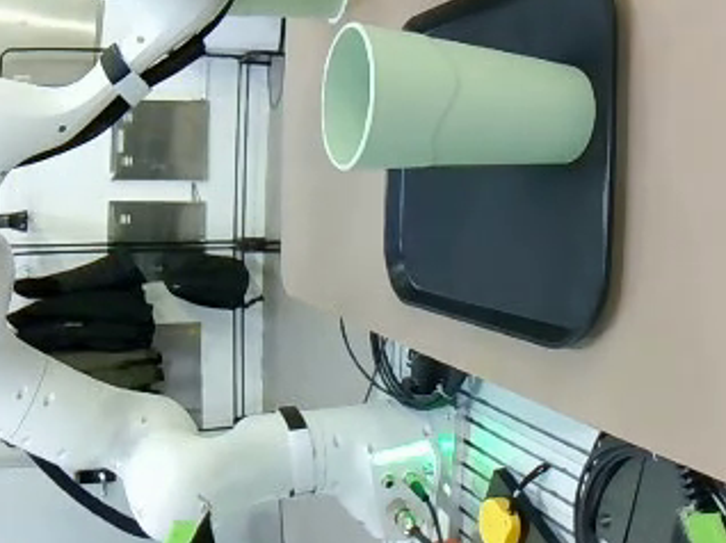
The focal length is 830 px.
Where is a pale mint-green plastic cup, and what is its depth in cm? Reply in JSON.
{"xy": [412, 101], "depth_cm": 44.8}
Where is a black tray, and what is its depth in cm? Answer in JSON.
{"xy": [498, 247], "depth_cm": 63.3}
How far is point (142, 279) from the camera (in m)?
3.958
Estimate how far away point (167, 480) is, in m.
0.896
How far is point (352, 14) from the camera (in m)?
0.899
